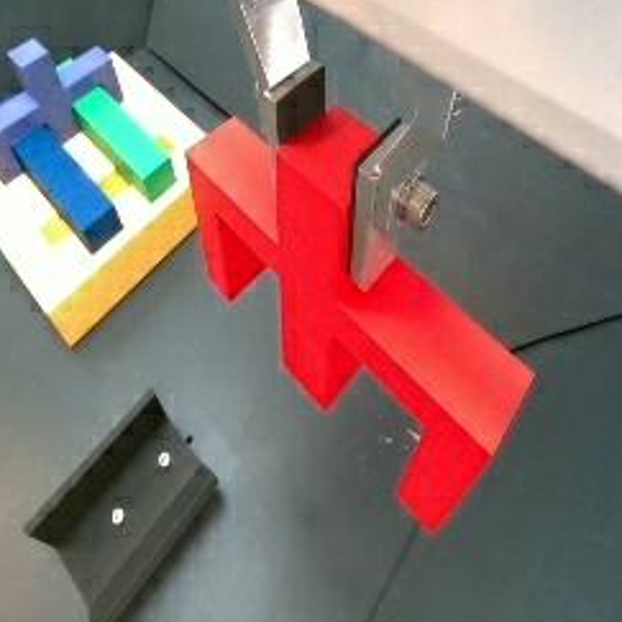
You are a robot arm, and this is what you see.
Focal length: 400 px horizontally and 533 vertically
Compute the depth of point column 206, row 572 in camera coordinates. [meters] The camera is 0.338m from point column 206, row 572.
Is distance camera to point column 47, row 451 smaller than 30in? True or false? true
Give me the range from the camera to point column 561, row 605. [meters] Around 0.256m.
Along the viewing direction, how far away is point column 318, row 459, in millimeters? That's 382mm.
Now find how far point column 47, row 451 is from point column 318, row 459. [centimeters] Roughly 25.7cm in a straight line.
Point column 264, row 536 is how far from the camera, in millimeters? About 352mm from the camera.
